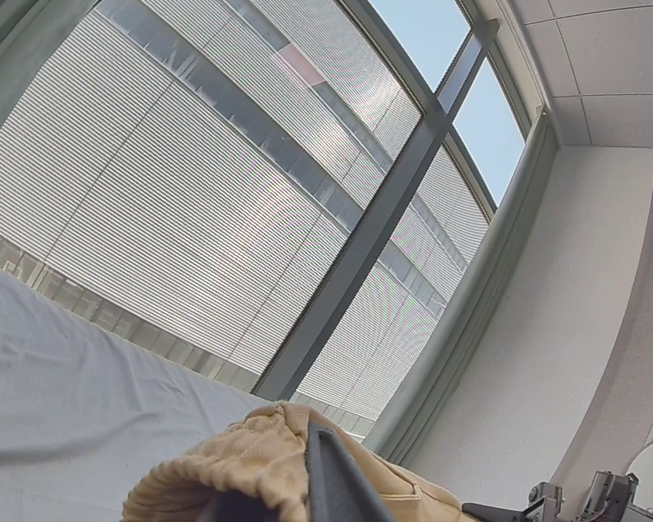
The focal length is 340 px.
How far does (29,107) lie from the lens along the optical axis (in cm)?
72.9

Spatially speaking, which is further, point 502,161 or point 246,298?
point 502,161

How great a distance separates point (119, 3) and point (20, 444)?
124.9 cm

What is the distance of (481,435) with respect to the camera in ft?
5.849

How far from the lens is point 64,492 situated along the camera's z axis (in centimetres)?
30.6

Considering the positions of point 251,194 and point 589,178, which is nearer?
point 251,194

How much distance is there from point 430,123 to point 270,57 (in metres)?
0.936

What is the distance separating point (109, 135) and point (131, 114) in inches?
4.00

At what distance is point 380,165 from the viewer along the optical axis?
5.434 ft

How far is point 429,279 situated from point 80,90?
185.2cm

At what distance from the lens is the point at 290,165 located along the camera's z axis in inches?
53.14

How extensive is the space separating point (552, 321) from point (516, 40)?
5.893 ft

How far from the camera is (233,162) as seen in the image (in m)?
1.195

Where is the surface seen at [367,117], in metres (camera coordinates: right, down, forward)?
(0.205, -0.681, 1.551)

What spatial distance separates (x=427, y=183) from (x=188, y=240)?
127.1 centimetres

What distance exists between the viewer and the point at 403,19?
61.91 inches

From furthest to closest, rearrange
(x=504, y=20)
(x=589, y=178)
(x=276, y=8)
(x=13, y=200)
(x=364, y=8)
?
(x=589, y=178) > (x=504, y=20) > (x=364, y=8) > (x=276, y=8) > (x=13, y=200)

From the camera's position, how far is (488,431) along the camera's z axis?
5.814ft

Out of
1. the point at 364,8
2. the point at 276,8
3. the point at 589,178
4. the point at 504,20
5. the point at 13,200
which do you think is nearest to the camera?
the point at 13,200

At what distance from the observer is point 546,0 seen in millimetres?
1511

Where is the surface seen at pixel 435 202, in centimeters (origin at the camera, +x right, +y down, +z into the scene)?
(61.4, -32.2, 186.1)

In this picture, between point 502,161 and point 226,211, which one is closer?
point 226,211

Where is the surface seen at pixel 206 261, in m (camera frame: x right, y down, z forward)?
(-0.442, 0.001, 1.208)
